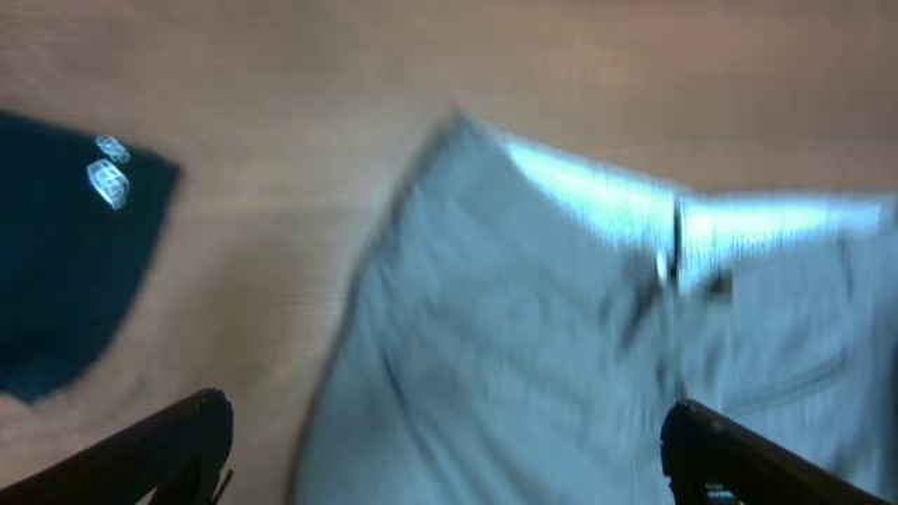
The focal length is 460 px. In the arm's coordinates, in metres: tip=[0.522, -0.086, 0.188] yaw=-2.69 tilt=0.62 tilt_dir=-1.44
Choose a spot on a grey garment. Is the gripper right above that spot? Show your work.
Grey garment: at (525, 351)
Going straight down, the gripper lands at: (380, 345)
Offset right in the picture ≈ 0.096 m
Offset up in the picture ≈ -0.004 m
Picture right, in the arm's axes = (cos(yaw), sin(yaw)) = (cos(-2.69), sin(-2.69)) = (-0.900, -0.436)
Picture up, in the arm's axes = (-sin(yaw), cos(yaw)) = (0.436, -0.900)
Move = offset right × picture right + offset up × picture up = 0.096 × (-0.900, -0.436) + (-0.004) × (0.436, -0.900) = (-0.088, -0.038) m
Goal = tip + move = (0.522, -0.086) + (-0.088, -0.038) = (0.434, -0.124) m
Distance to move = √((-0.088)² + (-0.038)²) = 0.096 m
Lined up (within 0.02 m)? 0.096 ≥ 0.02, so no
